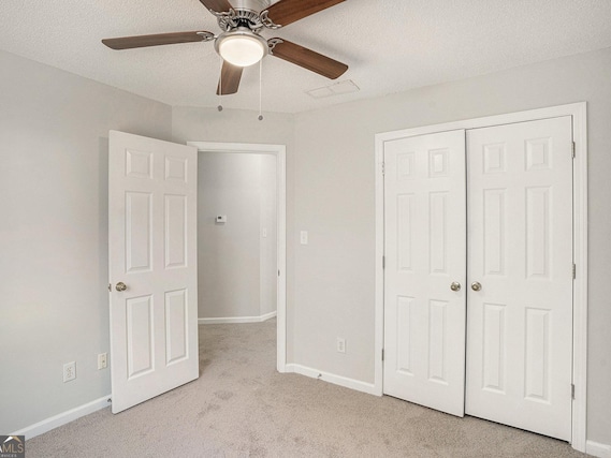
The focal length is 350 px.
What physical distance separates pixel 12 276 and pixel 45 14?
147 centimetres

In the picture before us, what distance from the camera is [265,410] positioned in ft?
8.22

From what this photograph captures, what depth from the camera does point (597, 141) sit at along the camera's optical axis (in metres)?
2.05

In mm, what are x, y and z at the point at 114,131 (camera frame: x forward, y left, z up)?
(2414, 1323, 676)

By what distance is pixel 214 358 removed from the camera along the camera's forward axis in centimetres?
345

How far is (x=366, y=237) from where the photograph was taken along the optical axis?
2835 mm

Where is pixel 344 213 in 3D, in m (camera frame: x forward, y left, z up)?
(2.94, -0.32, 0.13)

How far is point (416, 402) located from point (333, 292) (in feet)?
3.36

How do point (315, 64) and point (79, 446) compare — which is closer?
point (315, 64)

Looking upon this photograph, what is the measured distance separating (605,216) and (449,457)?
1.64 m

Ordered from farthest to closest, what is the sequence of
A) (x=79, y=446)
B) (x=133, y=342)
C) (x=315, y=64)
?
(x=133, y=342), (x=79, y=446), (x=315, y=64)

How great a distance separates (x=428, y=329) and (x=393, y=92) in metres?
1.80

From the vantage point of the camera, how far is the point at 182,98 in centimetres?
283

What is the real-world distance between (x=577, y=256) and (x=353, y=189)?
1.53 meters

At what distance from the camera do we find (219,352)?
143 inches

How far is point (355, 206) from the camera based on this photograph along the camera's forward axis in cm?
288

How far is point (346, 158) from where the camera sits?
115 inches

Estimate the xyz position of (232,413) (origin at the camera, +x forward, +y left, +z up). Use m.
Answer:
(2.46, 0.51, -1.30)

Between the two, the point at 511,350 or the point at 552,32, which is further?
the point at 511,350

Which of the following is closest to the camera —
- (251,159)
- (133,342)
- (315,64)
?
(315,64)

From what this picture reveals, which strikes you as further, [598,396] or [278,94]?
[278,94]

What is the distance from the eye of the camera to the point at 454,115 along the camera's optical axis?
2480 millimetres

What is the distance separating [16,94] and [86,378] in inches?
75.1
